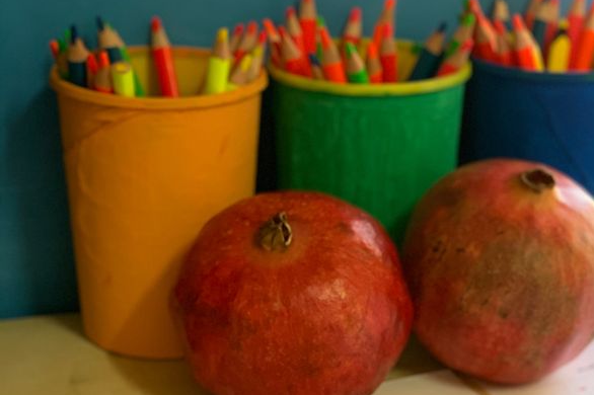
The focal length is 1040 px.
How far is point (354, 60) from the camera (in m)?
0.64
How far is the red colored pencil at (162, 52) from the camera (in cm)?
64.4
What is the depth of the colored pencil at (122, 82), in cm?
60.6
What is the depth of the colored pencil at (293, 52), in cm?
66.0
